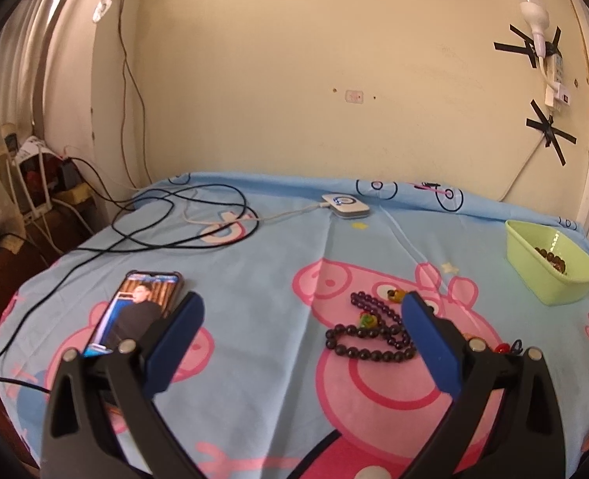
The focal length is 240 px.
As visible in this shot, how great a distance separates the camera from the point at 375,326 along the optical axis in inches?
7.31

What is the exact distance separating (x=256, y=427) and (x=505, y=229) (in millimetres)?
529

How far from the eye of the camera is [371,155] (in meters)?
0.437

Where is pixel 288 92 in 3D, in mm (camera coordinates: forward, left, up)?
(411, 14, 286)

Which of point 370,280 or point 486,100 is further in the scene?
point 486,100

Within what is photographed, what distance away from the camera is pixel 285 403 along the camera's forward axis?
0.133 m

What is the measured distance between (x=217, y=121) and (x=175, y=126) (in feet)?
0.403

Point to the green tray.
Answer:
[533, 256]

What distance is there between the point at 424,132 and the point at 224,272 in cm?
43.1

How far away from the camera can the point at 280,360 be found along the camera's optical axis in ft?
0.542

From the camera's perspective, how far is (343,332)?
7.38 inches

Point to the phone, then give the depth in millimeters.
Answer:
(136,310), 187 millimeters

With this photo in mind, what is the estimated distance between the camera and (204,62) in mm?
401

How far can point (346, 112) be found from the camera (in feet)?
1.338

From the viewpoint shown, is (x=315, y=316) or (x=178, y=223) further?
(x=178, y=223)

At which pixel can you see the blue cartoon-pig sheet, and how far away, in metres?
[259,280], 0.250 metres

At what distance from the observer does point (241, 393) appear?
5.45 inches

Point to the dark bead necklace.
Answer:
(371, 334)

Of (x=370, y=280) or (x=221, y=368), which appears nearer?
(x=221, y=368)

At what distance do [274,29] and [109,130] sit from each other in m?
0.454

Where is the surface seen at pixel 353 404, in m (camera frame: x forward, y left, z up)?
(0.131, -0.038, -0.111)
